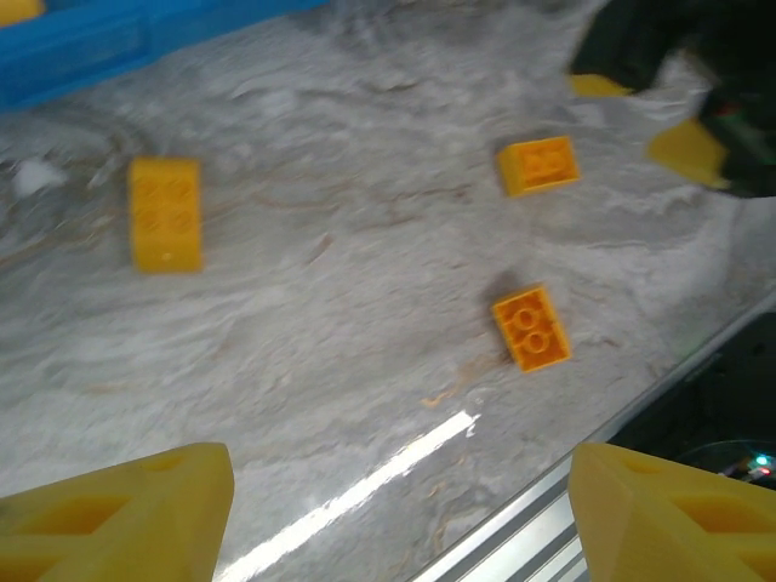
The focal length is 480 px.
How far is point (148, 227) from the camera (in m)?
0.235
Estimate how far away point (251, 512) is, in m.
0.254
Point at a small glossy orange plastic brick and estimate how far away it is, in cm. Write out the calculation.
Pixel: (537, 342)
Edge pixels: (515, 294), (548, 365)
Size in pixels = √((548 - 515)² + (365 - 294)²) = 78 px
Actual size ≈ 4.8 cm
Distance = focal length · actual size / size in pixels = 480 · 4.8 / 78 = 29.5 cm
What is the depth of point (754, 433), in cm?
32.1
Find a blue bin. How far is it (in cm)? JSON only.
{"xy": [81, 43], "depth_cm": 20.8}
